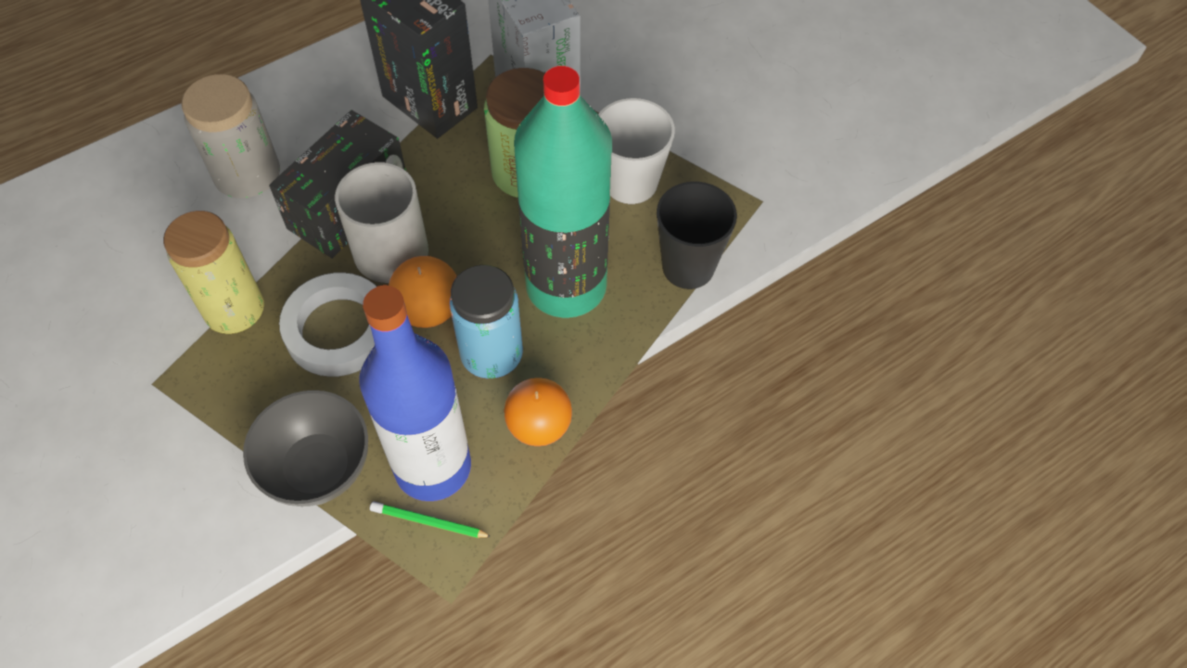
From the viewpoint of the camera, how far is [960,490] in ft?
6.73

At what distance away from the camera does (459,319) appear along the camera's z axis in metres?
1.01

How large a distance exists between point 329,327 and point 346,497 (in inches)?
7.61

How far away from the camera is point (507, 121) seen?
43.49 inches

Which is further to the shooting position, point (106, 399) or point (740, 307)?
point (740, 307)

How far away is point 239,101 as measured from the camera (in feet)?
3.66

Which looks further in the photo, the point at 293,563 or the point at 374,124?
the point at 374,124

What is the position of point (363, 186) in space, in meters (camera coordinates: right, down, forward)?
(-0.242, -0.155, 1.126)

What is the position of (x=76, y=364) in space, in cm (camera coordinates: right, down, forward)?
(-53.2, 3.1, 110.3)

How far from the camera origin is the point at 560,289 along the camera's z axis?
108.7cm

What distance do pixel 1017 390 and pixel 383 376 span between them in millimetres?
1666

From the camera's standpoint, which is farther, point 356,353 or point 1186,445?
point 1186,445

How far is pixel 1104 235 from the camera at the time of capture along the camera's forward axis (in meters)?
2.36

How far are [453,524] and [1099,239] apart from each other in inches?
73.47

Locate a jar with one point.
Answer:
(230, 135)

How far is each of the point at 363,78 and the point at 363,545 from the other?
98.8 cm

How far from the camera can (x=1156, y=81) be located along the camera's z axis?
8.486ft

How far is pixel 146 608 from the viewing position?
97.7cm
